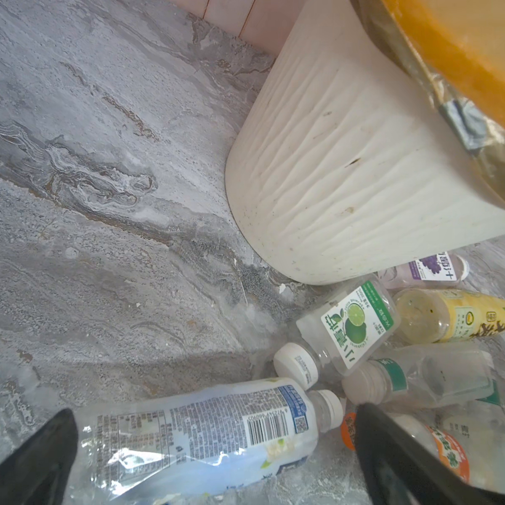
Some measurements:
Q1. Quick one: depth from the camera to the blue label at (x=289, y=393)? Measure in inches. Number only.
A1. 8.7

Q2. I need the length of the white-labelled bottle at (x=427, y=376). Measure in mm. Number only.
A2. 172

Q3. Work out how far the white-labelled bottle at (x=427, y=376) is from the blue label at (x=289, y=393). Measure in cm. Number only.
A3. 17.8

